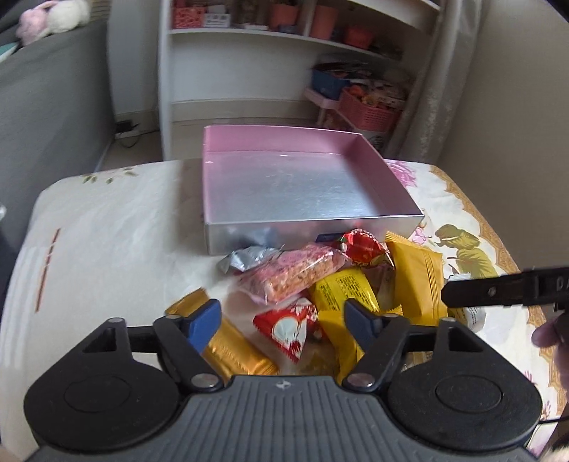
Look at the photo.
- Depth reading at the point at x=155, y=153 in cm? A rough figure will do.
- 86 cm
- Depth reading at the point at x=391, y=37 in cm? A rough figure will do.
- 86 cm
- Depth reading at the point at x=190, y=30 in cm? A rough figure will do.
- 63 cm
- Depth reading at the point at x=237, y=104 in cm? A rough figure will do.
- 108 cm
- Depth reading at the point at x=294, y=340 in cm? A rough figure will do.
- 19 cm
